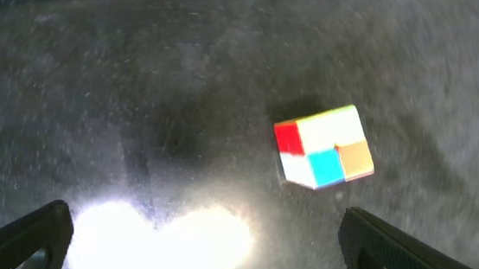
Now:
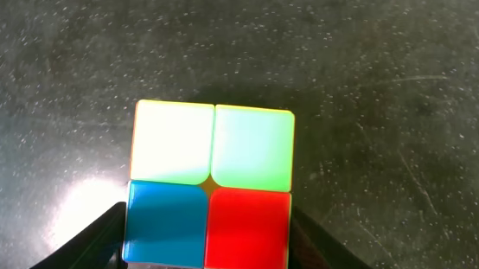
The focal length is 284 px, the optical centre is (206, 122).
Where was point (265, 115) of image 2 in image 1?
[345, 114]
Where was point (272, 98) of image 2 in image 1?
[323, 102]
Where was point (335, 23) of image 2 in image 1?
[343, 57]
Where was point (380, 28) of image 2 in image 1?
[365, 55]
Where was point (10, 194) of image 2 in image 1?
[203, 186]
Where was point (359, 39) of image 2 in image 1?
[356, 63]
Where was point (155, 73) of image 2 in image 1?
[262, 102]
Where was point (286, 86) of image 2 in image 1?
[328, 95]
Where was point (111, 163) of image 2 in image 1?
[252, 155]
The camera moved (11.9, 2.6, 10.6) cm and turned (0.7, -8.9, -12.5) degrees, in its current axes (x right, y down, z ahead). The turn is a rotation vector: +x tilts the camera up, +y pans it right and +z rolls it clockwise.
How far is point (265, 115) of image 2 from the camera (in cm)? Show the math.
Same point in image 1: (345, 114)
Lens distortion: small
Without the rotation = (345, 114) rotated by (-0.7, 8.9, 12.5) degrees = (402, 155)
Disparity in x = 402 − 265 = 137 px
Pixels from centre = 402 − 206 = 196 px
Depth = (focal length × move right − pixels from centre × move ahead) / disparity = (284 × 11.9 − 196 × 10.6) / 137 = (3379.6 − 2077.6) / 137 = 1302 / 137 = 9.5 cm
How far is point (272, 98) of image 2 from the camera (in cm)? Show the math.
Same point in image 1: (323, 102)
Lens distortion: small
Without the rotation = (323, 102) rotated by (-0.7, 8.9, 12.5) degrees = (380, 137)
Disparity in x = 380 − 272 = 108 px
Pixels from centre = 380 − 206 = 174 px
Depth = (focal length × move right − pixels from centre × move ahead) / disparity = (284 × 11.9 − 174 × 10.6) / 108 = (3379.6 − 1844.4) / 108 = 1535.2 / 108 = 14.2 cm
